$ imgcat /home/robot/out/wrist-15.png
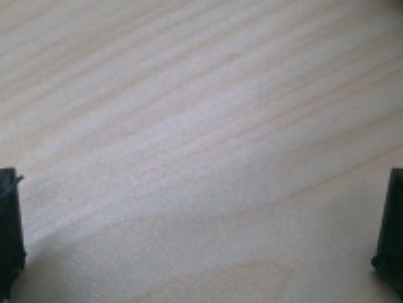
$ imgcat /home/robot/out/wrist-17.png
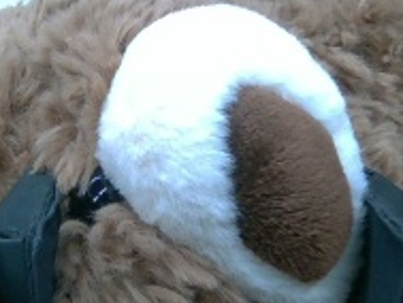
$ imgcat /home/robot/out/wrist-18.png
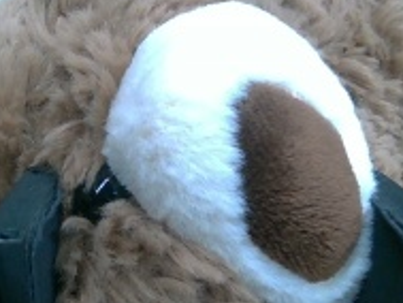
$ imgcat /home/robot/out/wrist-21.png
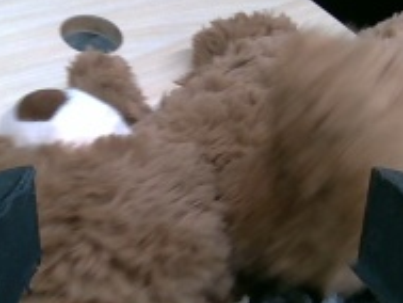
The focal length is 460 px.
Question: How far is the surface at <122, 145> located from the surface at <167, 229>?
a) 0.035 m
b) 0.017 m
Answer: a) 0.035 m

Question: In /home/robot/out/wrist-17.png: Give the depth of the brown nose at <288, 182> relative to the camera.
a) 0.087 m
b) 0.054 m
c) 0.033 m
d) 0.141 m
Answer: a) 0.087 m

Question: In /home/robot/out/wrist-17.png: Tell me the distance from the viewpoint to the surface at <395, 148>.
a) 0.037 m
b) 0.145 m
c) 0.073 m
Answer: b) 0.145 m

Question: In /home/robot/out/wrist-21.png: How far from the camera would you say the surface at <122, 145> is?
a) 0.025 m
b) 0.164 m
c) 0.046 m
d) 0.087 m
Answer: b) 0.164 m

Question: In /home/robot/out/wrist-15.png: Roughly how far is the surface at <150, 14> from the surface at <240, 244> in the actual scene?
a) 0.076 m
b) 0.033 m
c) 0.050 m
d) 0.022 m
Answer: a) 0.076 m

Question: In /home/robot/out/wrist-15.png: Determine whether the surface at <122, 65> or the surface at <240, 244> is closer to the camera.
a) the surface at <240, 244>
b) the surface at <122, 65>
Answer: a) the surface at <240, 244>

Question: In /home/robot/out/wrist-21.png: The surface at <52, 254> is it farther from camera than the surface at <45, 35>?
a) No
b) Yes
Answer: a) No

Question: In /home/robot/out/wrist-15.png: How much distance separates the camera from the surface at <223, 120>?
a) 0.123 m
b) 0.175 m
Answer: a) 0.123 m

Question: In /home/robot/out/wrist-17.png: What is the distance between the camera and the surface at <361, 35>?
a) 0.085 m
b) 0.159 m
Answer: b) 0.159 m

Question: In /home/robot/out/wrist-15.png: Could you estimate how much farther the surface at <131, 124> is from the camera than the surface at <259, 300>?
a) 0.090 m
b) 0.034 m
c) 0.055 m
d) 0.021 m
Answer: d) 0.021 m

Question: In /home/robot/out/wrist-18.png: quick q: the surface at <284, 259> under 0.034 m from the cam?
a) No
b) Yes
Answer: a) No

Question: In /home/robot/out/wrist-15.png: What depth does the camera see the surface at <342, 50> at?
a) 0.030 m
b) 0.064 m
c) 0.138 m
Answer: c) 0.138 m

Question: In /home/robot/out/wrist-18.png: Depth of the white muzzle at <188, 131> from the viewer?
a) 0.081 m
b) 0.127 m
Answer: a) 0.081 m

